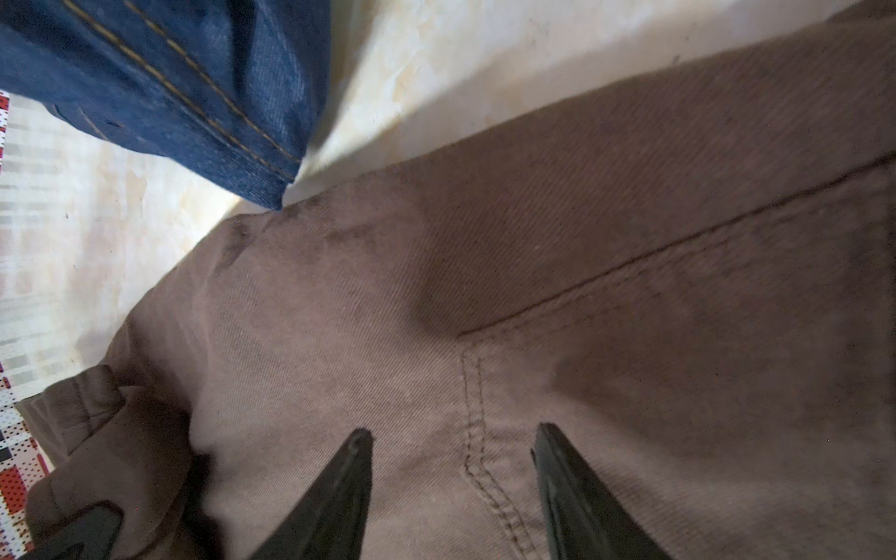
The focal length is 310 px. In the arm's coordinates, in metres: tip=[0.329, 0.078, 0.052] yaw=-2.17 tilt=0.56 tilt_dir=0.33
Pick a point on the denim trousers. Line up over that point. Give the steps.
Denim trousers: pixel (194, 82)
Spot straight below the gripper: (481, 410)
Offset right in the picture ≈ -0.060 m
Offset up in the picture ≈ 0.098 m
Picture right, in the arm's axes = (cos(yaw), sin(yaw)) = (cos(-2.17), sin(-2.17)) = (-0.564, -0.826)
Picture up, in the arm's axes = (-sin(yaw), cos(yaw)) = (0.826, -0.564)
Move = offset right × picture right + offset up × picture up = -0.060 × (-0.564, -0.826) + 0.098 × (0.826, -0.564) = (0.115, -0.006) m
New position = tip + move = (0.329, 0.078) + (0.115, -0.006) = (0.444, 0.072) m
Length of the move = √(0.115² + (-0.006)²) = 0.115 m
Lined up before moving (within 0.02 m)? 0.115 ≥ 0.02, so no
